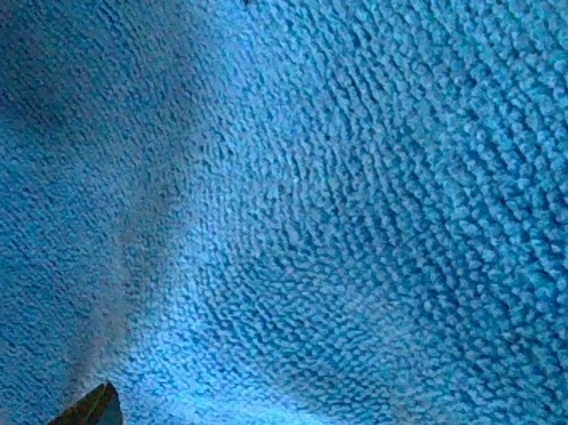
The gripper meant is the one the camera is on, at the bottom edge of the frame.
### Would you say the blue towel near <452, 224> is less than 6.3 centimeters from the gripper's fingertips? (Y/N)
Y

